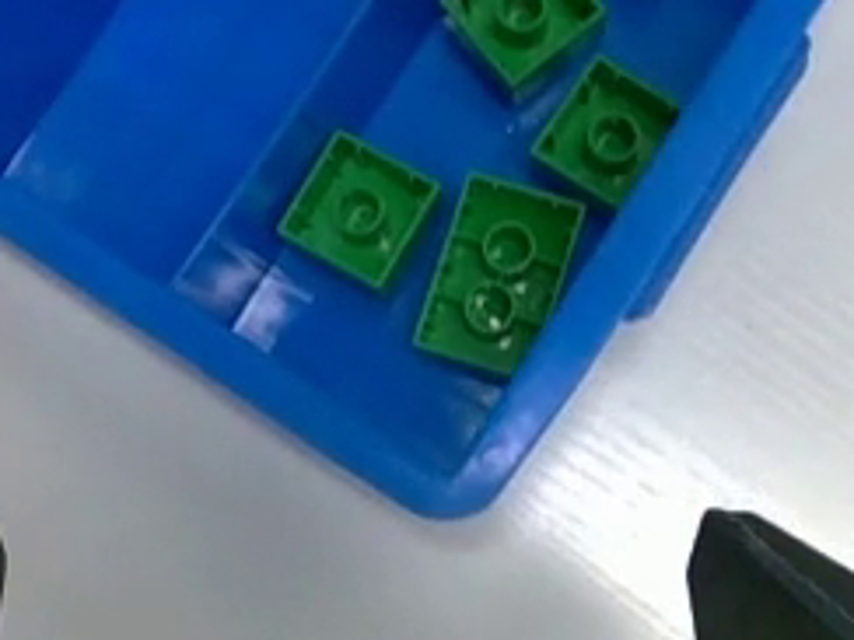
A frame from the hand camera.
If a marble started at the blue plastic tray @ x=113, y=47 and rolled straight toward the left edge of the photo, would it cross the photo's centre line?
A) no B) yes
A) no
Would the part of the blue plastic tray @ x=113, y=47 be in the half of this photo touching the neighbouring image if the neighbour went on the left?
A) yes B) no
A) yes
